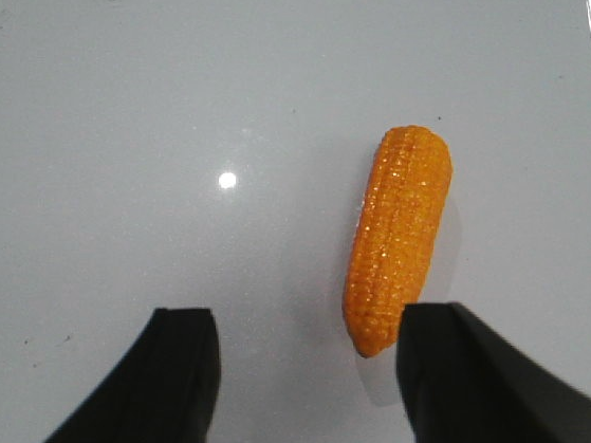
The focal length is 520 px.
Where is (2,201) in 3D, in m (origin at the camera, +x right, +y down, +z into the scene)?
(-0.188, -0.013, 0.337)

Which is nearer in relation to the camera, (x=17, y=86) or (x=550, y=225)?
(x=550, y=225)

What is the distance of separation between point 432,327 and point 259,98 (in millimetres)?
288

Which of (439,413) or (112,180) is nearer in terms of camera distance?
(439,413)

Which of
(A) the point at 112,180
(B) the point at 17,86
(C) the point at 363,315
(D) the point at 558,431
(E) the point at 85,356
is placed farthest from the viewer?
(B) the point at 17,86

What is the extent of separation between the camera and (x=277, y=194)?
33.2cm

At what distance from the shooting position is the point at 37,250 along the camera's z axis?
32.0 centimetres

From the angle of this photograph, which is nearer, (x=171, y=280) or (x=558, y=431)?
(x=558, y=431)

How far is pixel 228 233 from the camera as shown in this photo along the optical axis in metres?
0.321

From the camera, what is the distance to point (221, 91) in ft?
1.218

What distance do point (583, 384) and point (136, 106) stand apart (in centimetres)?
32.3

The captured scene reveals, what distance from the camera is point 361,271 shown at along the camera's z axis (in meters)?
0.266

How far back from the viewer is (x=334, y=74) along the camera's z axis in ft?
1.226

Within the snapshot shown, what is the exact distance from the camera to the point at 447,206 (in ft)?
1.057

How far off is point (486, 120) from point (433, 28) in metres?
0.091

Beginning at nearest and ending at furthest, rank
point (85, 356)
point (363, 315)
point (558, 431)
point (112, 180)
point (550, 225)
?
1. point (558, 431)
2. point (363, 315)
3. point (85, 356)
4. point (550, 225)
5. point (112, 180)

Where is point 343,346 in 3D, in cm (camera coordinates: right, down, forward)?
(2.6, 6.8, 28.8)

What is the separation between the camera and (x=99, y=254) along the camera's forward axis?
318 millimetres

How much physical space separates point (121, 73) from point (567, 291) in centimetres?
32.9

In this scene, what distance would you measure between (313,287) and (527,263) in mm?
124

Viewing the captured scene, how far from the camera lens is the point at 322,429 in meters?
0.270

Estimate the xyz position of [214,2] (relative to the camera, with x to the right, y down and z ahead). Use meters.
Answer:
(-0.065, -0.175, 0.413)

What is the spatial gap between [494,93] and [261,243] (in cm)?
19.3
